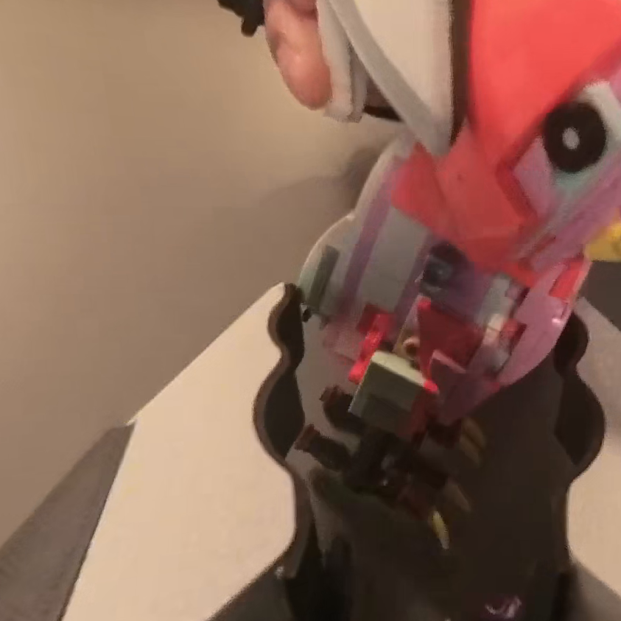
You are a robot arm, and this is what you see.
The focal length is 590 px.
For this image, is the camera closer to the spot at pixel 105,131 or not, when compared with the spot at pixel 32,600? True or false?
False
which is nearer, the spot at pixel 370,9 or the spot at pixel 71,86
The spot at pixel 370,9
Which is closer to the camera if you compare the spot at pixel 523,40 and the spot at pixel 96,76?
The spot at pixel 523,40
